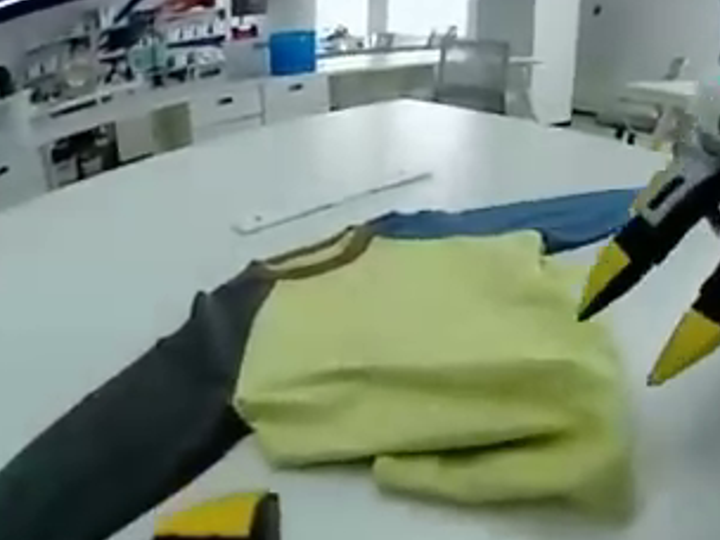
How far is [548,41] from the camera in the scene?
13.424ft

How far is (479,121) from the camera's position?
1.05 metres

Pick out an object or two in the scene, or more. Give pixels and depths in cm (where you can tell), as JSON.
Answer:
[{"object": "blue sleeve", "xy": [531, 221]}, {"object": "dark grey long sleeve", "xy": [69, 493]}, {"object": "thin white strip", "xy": [330, 200], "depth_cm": 65.2}, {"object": "partly folded yellow fabric garment", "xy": [448, 363], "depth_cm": 28.9}]

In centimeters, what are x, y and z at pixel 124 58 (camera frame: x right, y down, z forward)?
(-310.0, -251.1, 531.3)

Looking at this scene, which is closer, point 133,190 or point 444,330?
point 444,330

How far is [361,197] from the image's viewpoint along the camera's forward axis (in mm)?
656

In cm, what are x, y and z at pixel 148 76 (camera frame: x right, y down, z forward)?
(-274.3, -226.8, 542.7)

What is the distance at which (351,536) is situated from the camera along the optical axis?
0.22 m

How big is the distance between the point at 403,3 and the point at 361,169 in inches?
242.14

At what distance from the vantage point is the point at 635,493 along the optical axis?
0.697ft

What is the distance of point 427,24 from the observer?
5722 mm

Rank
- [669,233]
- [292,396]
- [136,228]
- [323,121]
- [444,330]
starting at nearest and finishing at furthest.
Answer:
[669,233]
[292,396]
[444,330]
[136,228]
[323,121]

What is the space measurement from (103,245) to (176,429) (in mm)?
406

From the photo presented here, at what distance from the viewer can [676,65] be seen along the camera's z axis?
2.73 metres

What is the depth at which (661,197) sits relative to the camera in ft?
0.80

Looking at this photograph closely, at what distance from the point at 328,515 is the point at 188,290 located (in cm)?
29.7

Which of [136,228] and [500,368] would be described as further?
[136,228]

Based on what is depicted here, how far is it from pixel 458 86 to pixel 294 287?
289.7 cm
